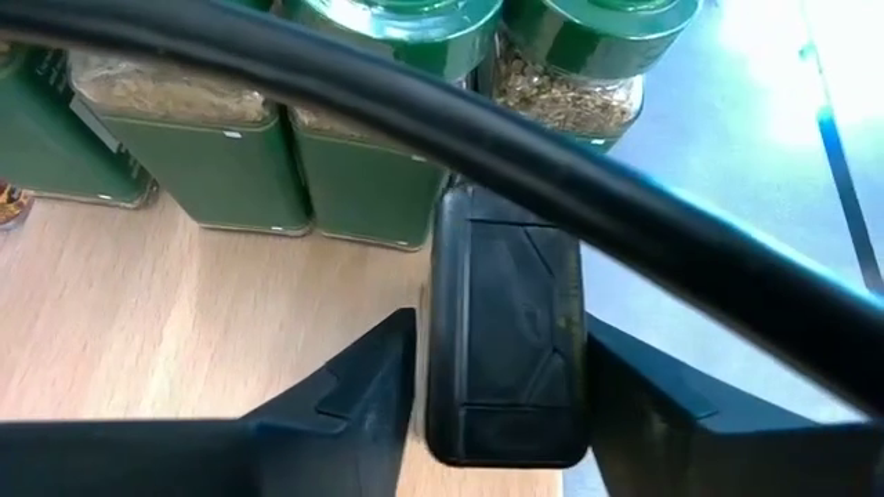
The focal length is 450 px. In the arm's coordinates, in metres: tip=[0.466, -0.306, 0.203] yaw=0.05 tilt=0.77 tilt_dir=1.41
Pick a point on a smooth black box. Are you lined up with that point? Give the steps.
Smooth black box: at (504, 338)
Spot straight below the gripper: (492, 325)
Error right in the image ≈ -0.005 m, ignoring height (the point only appears right of the landing spot because of the viewpoint)
Error up in the image ≈ -0.008 m
Image right, in the arm's axes = (cos(yaw), sin(yaw)) = (cos(0.05), sin(0.05)) = (0.999, 0.050)
Image up, in the arm's axes = (-sin(yaw), cos(yaw)) = (-0.050, 0.999)
Move = error right × image right + error up × image up = -0.005 × (0.999, 0.050) + (-0.008) × (-0.050, 0.999) = (-0.005, -0.008) m
Target = tip + move = (0.466, -0.306) + (-0.005, -0.008) = (0.461, -0.314) m
Length of the move = √((-0.005)² + (-0.008)²) = 0.009 m
Lined up (within 0.02 m)? 0.009 < 0.02, so yes
